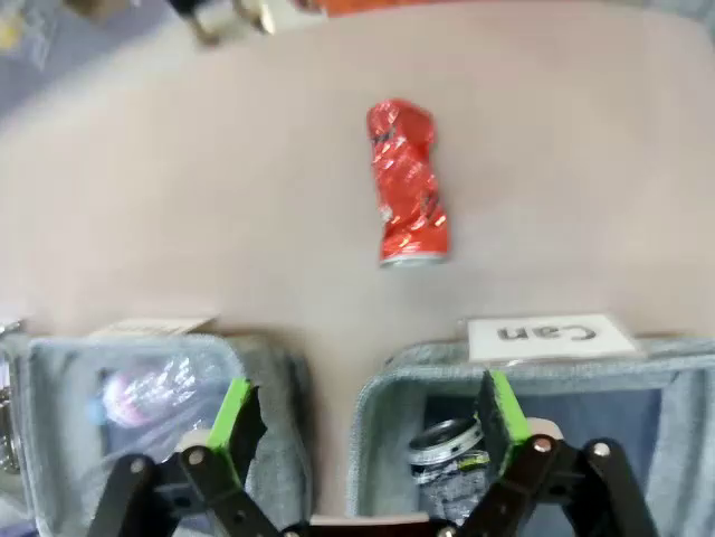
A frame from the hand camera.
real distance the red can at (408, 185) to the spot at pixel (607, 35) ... 0.260 metres
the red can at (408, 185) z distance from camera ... 0.282 metres
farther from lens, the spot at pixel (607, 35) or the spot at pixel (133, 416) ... the spot at pixel (133, 416)
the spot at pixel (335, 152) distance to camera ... 0.339 metres
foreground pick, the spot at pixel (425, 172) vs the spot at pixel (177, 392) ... the spot at pixel (425, 172)
